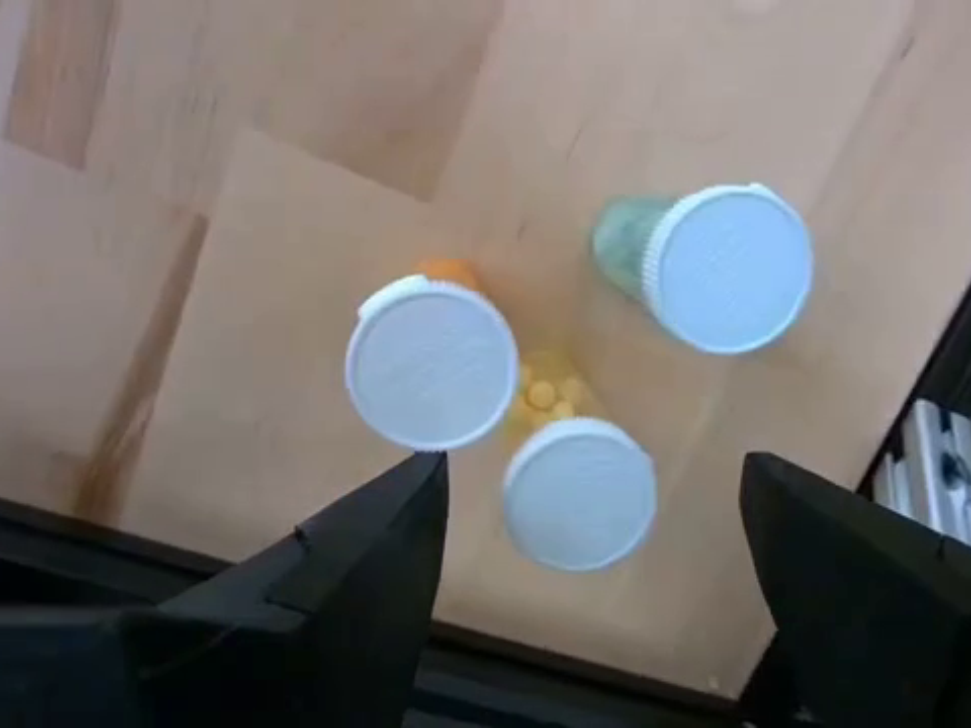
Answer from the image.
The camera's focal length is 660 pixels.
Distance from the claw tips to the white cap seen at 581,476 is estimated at 1.4cm.
